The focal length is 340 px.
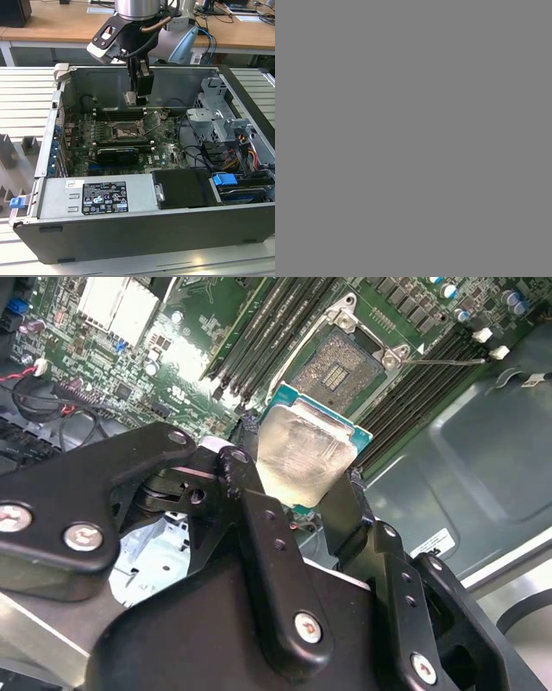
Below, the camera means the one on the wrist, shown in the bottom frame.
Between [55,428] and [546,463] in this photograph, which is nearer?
[546,463]

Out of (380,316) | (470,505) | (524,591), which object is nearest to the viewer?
(470,505)

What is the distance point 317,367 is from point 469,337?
111 mm

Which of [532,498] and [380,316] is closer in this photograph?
[532,498]

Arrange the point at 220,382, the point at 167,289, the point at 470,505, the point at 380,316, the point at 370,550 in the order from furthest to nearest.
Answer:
the point at 220,382 > the point at 380,316 > the point at 470,505 > the point at 167,289 > the point at 370,550

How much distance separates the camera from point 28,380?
0.273m

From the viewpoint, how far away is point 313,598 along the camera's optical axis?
0.069 m

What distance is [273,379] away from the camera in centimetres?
27.0

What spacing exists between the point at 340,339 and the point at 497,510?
15.5cm

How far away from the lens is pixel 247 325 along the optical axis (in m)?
0.247

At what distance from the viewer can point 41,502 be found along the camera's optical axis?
62 millimetres

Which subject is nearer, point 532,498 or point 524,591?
point 532,498

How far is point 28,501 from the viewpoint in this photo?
0.061 meters

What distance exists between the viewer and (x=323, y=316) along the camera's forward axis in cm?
24.3

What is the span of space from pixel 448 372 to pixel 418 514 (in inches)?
4.48

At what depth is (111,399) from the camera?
0.285m

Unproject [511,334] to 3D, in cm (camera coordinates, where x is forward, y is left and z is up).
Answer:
(24.8, -17.4, 10.9)

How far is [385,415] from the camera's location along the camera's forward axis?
0.933 ft

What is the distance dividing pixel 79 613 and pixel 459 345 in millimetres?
285

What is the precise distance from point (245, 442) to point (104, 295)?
18.7 cm

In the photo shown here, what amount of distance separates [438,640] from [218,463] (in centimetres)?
8.4

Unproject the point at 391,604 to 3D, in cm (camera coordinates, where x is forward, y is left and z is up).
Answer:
(8.1, -2.8, -2.9)

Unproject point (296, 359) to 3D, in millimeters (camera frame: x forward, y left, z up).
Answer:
(261, -17, 93)
